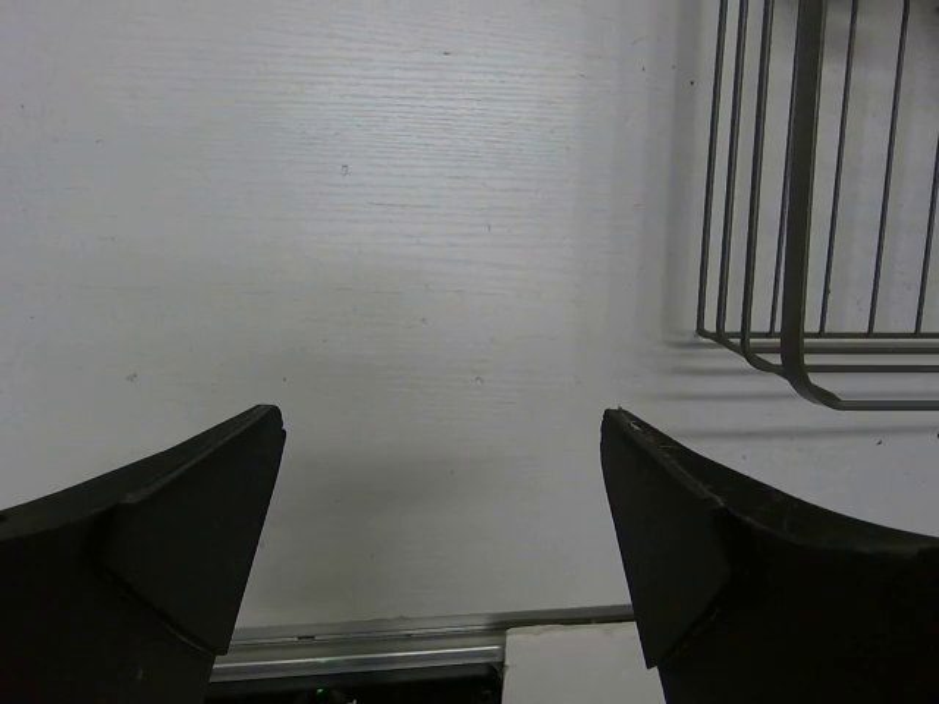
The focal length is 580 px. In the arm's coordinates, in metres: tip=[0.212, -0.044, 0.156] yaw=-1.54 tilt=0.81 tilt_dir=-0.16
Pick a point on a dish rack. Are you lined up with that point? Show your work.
Dish rack: at (853, 282)
Going straight down, the gripper lands at: (394, 363)
Error right in the picture: about 0.262 m
Error up in the picture: about 0.043 m
Picture right, in the arm's axes = (cos(yaw), sin(yaw)) = (cos(-1.54), sin(-1.54)) = (0.031, -1.000)
Picture up, in the arm's axes = (-sin(yaw), cos(yaw)) = (1.000, 0.031)
Move = error right * picture right + error up * picture up = 0.262 * (0.031, -1.000) + 0.043 * (1.000, 0.031) = (0.051, -0.261) m
Target = tip + move = (0.212, -0.044) + (0.051, -0.261) = (0.263, -0.305) m
Distance to move = sqrt(0.051^2 + (-0.261)^2) = 0.266 m
Lined up (within 0.02 m)? 0.266 >= 0.02, so no
